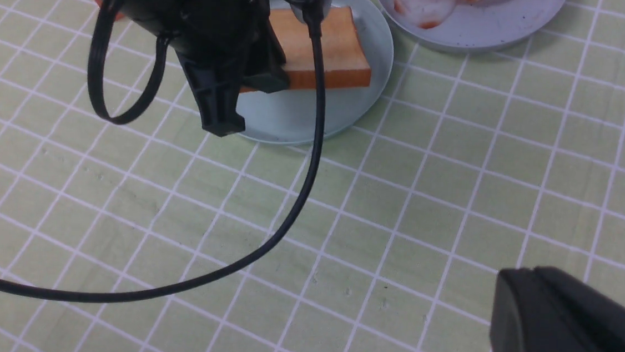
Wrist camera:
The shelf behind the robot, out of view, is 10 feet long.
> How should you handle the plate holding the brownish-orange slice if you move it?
Keep it level and move slowly.
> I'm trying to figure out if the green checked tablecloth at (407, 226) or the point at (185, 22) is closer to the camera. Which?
The point at (185, 22)
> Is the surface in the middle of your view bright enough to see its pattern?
Yes, the lighting is bright enough to see the pattern of lines clearly.
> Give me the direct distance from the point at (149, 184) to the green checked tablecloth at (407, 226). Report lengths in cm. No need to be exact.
Around 24 cm
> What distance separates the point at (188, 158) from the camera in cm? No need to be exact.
Around 48 cm
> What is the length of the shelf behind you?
The shelf behind me is 10 feet long.
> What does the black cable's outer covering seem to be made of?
Rubber or plastic.
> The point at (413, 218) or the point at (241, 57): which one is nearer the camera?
The point at (241, 57)
